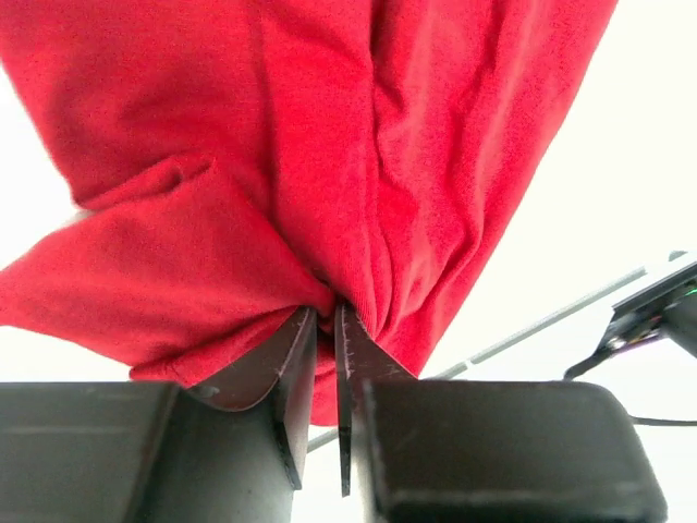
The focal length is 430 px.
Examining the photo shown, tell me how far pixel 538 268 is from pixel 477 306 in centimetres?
5.0

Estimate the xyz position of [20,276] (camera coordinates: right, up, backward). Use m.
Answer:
(-0.103, -0.003, -0.136)

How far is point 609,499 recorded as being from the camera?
0.029 meters

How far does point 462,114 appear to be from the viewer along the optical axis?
0.551 feet

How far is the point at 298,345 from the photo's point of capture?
0.107 meters

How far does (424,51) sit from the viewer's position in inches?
5.73

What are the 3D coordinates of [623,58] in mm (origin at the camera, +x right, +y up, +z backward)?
(132, 97, -198)

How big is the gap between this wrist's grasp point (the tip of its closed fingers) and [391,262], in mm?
42

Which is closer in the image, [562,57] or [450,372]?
[562,57]

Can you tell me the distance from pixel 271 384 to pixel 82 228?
0.311ft

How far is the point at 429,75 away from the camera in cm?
15.3

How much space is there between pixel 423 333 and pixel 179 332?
4.50 inches

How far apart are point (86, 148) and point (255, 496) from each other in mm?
112

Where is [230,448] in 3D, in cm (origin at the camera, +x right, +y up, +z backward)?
(-1.3, -2.2, -5.1)

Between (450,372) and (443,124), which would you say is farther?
(450,372)

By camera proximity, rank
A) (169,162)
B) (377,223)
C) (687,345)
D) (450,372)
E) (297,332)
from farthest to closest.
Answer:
(687,345) > (450,372) > (377,223) > (169,162) > (297,332)

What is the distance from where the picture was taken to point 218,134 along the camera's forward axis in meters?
0.139

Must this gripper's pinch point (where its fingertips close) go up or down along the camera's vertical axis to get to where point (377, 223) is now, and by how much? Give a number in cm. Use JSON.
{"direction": "up", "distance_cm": 3.3}

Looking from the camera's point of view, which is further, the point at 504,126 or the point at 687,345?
the point at 687,345

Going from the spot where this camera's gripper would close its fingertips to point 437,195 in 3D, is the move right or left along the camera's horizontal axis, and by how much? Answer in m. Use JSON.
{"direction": "right", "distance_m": 0.046}

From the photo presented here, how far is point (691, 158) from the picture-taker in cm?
28.2

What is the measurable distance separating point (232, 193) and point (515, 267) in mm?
195

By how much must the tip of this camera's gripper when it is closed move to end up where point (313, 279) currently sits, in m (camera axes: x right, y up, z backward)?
(-0.005, 0.012, -0.009)

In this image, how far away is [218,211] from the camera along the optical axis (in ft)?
0.475

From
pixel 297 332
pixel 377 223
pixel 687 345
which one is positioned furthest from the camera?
pixel 687 345

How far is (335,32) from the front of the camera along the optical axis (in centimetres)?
13.0

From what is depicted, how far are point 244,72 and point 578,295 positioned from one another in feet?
1.030
